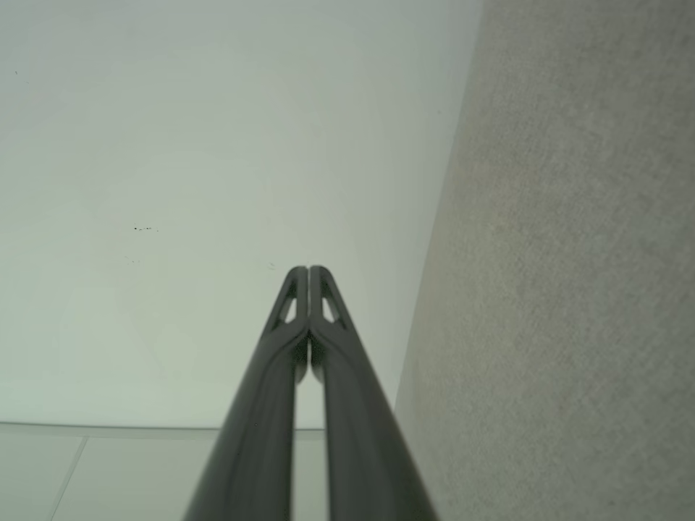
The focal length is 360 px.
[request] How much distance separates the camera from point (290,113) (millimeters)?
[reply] 550 mm
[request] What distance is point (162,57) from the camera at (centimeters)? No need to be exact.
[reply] 49 cm
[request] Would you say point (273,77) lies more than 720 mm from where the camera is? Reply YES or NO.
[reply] NO
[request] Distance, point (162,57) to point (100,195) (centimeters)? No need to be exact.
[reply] 26 cm
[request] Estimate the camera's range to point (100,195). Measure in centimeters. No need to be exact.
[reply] 58 cm
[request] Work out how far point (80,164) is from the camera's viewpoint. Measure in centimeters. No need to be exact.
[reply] 54 cm
